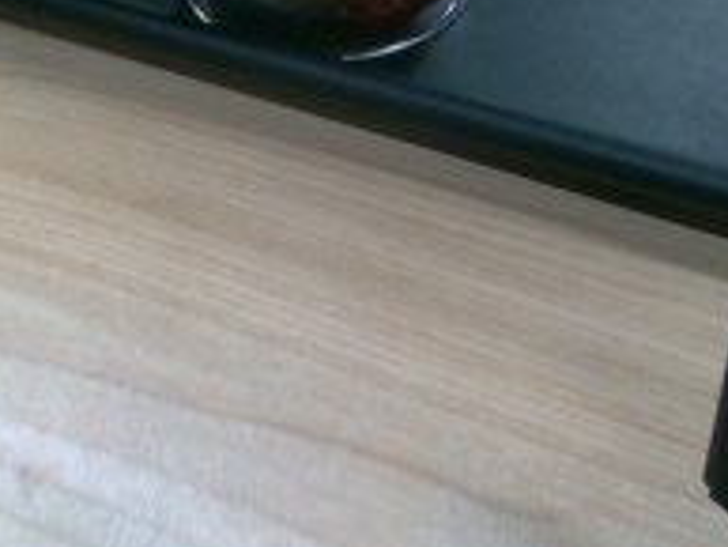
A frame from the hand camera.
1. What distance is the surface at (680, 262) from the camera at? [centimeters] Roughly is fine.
about 15 cm
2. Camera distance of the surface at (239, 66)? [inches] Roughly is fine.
about 6 in
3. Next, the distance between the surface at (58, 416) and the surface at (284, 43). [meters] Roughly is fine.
about 0.09 m
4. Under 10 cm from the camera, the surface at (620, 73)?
no
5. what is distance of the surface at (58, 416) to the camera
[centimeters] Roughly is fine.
about 12 cm
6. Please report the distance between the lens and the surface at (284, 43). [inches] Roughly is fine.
about 7 in
